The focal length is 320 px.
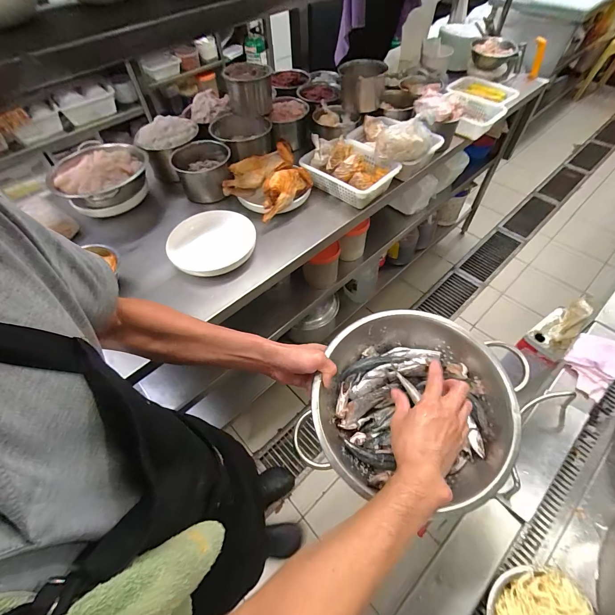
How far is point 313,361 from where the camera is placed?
0.447 metres

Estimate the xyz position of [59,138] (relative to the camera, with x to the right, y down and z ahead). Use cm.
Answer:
(-131.6, -89.6, 169.9)

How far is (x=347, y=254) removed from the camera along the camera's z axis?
3.832ft

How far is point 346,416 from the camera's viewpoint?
1.581ft

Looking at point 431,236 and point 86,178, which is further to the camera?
point 431,236

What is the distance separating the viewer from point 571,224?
6.014 ft

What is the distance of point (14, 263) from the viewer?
8.91 inches

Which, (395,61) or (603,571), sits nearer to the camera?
(603,571)

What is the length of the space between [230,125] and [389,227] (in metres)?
0.689

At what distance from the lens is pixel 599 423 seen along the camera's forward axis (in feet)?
2.151

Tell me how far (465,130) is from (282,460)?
134.0 centimetres

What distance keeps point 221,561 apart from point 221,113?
3.788ft

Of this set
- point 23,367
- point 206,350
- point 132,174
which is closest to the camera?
point 23,367

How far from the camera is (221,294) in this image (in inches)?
30.51

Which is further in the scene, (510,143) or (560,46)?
(560,46)

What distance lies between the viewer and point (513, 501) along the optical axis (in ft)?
1.731

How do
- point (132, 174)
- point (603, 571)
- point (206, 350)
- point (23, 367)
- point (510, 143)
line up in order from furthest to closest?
point (510, 143), point (132, 174), point (603, 571), point (206, 350), point (23, 367)

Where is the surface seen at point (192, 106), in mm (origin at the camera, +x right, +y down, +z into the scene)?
(-363, -632, 1010)

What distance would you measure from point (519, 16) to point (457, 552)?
245.5cm

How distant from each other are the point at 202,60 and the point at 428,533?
2.345 m

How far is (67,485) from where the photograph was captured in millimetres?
221

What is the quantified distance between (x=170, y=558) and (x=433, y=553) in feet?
1.489

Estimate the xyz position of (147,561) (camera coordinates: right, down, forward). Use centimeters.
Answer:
(-10.8, 17.1, 21.6)
